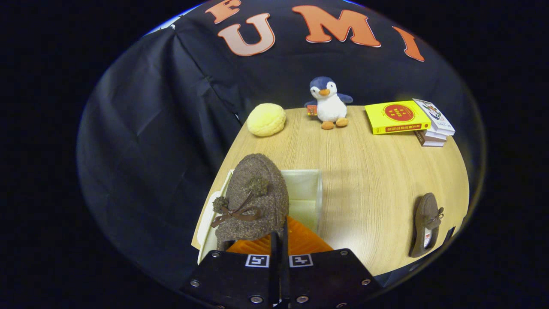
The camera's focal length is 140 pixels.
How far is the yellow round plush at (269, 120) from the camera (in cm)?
56.4
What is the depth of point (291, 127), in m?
0.580
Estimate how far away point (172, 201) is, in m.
0.563
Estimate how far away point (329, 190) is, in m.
0.362
